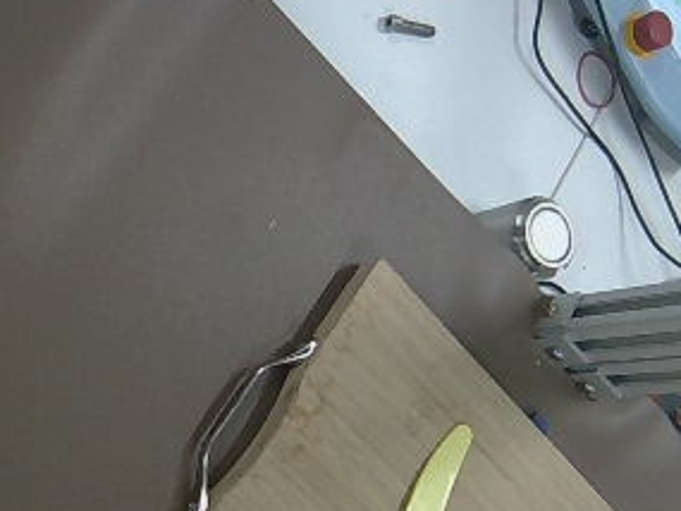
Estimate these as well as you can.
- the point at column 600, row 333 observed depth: 649 mm
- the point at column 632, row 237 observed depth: 913 mm
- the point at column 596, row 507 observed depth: 675 mm
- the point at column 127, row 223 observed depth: 529 mm
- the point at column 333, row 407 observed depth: 568 mm
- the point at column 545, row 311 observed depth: 682 mm
